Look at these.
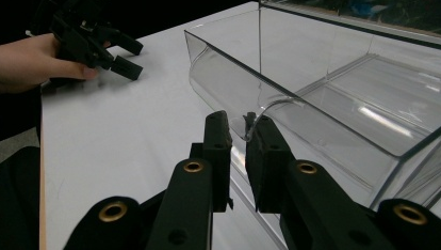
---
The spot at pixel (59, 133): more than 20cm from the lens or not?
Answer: yes
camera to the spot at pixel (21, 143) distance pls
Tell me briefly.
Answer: The spot at pixel (21, 143) sits 110.8cm from the camera.
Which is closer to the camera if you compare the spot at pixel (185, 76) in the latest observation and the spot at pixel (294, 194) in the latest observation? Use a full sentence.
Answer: The nearer to the camera, of the spot at pixel (185, 76) in the latest observation and the spot at pixel (294, 194) in the latest observation, is the spot at pixel (294, 194) in the latest observation.
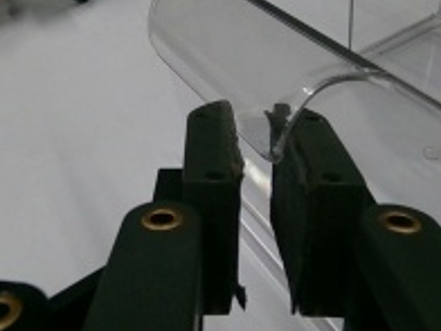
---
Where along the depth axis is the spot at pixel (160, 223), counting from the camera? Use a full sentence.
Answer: The image puts the spot at pixel (160, 223) at a depth of 7.5cm.
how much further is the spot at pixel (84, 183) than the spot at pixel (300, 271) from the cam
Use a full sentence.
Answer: Behind the spot at pixel (300, 271), at a greater camera distance, sits the spot at pixel (84, 183), by 14.7cm.
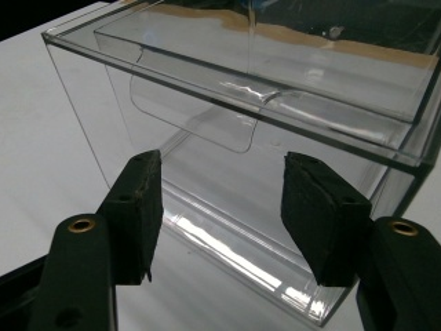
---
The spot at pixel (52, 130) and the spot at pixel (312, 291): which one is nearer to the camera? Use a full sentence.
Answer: For the spot at pixel (52, 130) versus the spot at pixel (312, 291), closer to the camera is the spot at pixel (312, 291).
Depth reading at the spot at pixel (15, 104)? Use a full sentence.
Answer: The range from the camera to the spot at pixel (15, 104) is 30.0cm.
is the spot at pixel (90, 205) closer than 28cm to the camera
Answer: yes
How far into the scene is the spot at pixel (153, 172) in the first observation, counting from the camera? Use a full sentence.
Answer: The spot at pixel (153, 172) in the first observation has a depth from the camera of 21.5cm.
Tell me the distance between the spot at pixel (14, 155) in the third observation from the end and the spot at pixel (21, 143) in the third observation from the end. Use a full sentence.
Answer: The 3D distance between the spot at pixel (14, 155) in the third observation from the end and the spot at pixel (21, 143) in the third observation from the end comes to 102.3cm.
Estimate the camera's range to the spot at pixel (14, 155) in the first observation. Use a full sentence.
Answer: The z-distance from the camera to the spot at pixel (14, 155) in the first observation is 33.2cm.
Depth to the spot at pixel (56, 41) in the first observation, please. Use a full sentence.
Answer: Looking through the camera, the spot at pixel (56, 41) in the first observation is about 32.6cm away.
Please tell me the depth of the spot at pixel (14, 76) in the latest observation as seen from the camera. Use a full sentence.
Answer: From the lens, the spot at pixel (14, 76) in the latest observation is about 34.3cm away.
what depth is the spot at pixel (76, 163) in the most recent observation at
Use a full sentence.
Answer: The spot at pixel (76, 163) in the most recent observation sits 23.5cm from the camera.
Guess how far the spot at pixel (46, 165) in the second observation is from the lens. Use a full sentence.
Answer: The camera depth at the spot at pixel (46, 165) in the second observation is 24.2cm.
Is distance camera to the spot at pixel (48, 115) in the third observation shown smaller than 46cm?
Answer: yes
